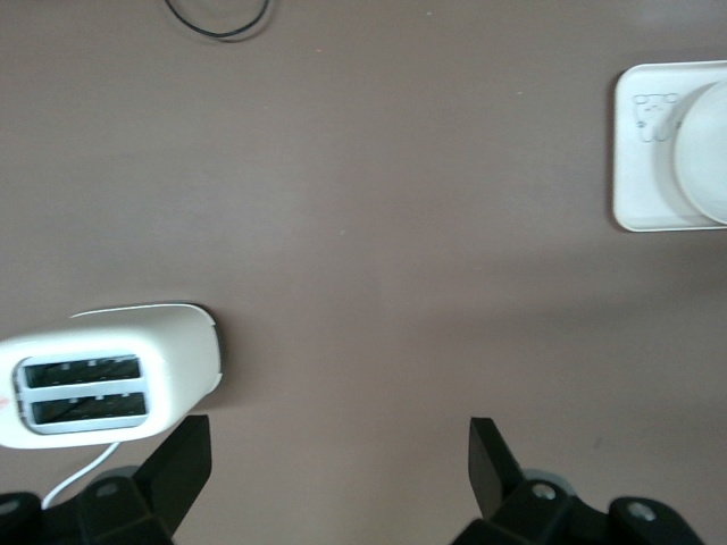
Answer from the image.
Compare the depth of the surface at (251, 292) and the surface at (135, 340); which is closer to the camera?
surface at (135, 340)
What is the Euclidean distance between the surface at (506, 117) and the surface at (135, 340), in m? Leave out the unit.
0.540
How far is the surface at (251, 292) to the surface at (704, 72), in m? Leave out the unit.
0.683
